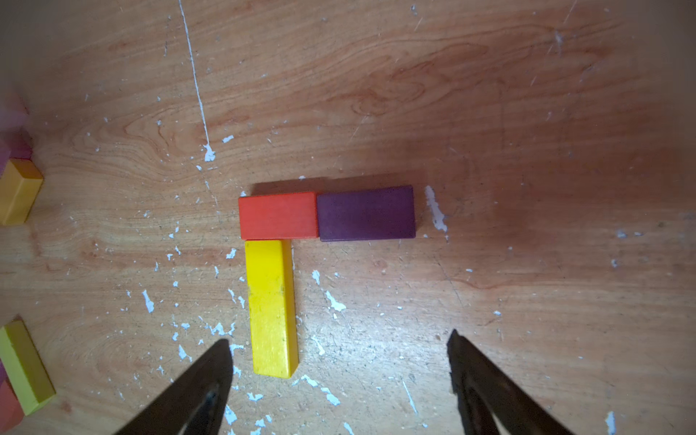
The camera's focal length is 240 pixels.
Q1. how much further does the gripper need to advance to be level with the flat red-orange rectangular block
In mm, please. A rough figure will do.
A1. 84 millimetres

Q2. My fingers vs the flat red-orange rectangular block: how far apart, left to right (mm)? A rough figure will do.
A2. left: 44 millimetres

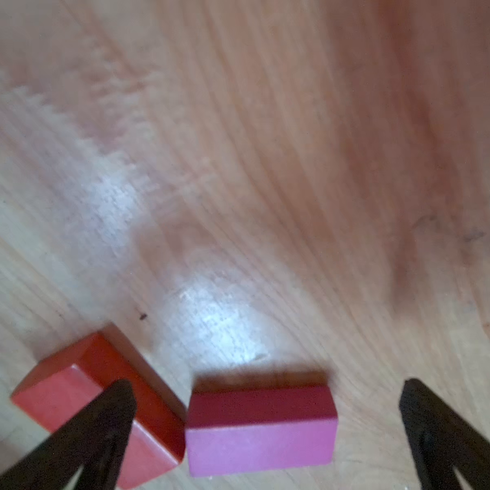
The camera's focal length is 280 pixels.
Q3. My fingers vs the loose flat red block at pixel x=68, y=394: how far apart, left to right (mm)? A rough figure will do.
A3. left: 67 millimetres

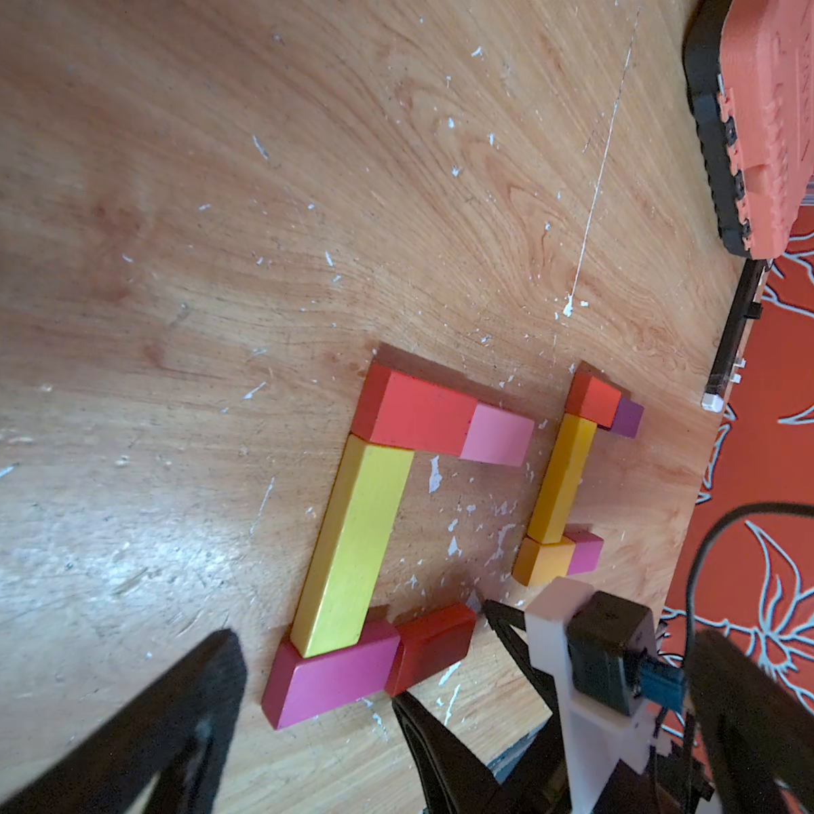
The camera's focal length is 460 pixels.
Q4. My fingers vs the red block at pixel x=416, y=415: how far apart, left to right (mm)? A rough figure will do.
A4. left: 21 millimetres

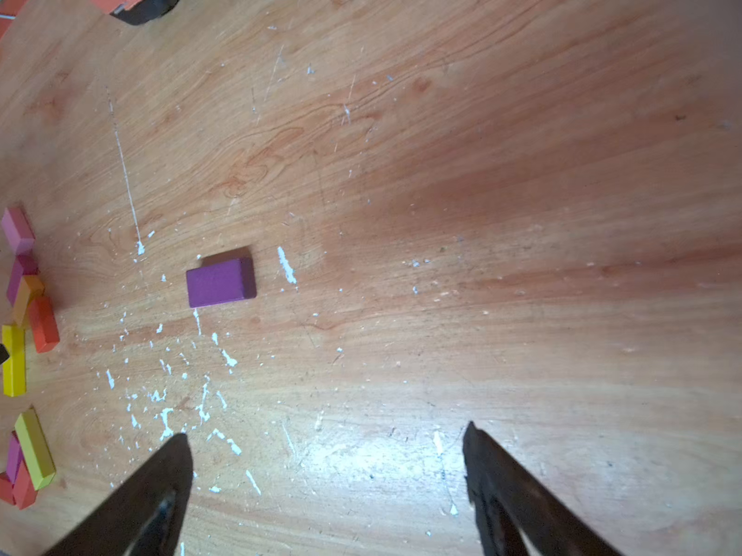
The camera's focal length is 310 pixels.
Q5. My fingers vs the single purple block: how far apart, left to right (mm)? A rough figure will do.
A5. left: 84 millimetres

